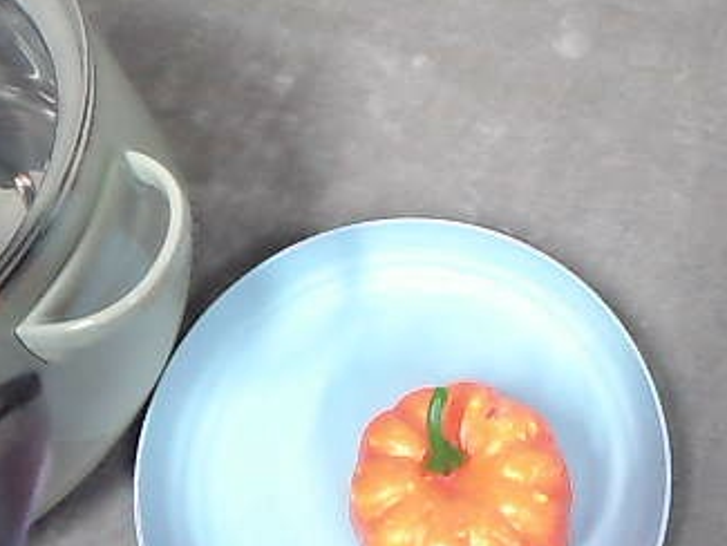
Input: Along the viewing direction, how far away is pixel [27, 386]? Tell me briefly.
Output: The depth is 12.5 cm.
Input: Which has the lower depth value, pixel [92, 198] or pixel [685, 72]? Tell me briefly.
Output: I'd say pixel [92, 198].
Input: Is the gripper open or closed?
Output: It can't be told from this photo, because the gripper's jaws aren't clearly in view.
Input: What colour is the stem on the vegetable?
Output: Dark green
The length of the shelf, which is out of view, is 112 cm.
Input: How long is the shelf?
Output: The shelf is 112 cm long.
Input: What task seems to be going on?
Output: Possibly moving toy food between dish and pot
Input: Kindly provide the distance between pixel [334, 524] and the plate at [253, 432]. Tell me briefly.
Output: Looks like 5.1 cm.
